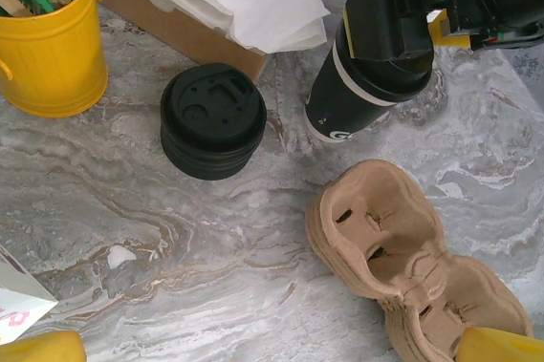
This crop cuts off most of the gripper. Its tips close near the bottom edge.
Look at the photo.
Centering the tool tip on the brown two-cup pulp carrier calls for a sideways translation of 97 mm to the right.
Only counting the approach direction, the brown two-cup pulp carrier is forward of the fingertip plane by 244 mm.
